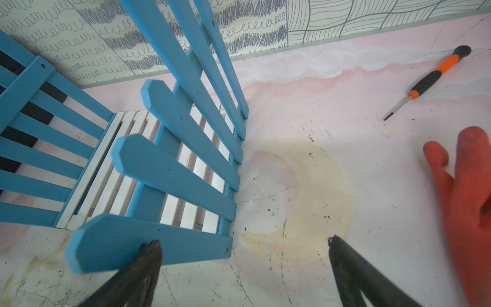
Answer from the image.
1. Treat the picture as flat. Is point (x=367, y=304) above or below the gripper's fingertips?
below
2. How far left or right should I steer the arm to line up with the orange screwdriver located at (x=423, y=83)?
right by 23.0 cm
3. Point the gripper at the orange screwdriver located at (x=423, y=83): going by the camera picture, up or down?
up
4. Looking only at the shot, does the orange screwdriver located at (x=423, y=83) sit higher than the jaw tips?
yes
